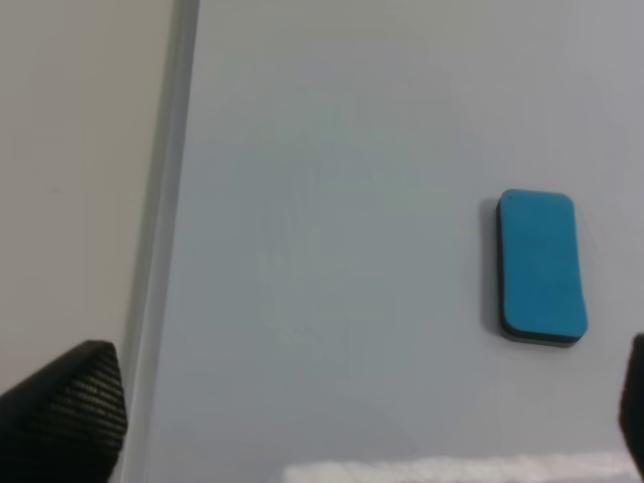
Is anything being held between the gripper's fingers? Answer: No, the fingers are apart with nothing held between them.
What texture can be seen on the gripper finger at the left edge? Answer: It has a series of fine ridges across it.
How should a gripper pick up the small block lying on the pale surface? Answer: Grip it gently across its narrow sides.
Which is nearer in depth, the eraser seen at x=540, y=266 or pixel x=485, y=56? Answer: the eraser seen at x=540, y=266
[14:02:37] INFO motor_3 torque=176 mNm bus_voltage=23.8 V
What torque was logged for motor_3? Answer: 176 mNm
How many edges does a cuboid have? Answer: A cuboid has 12 edges.
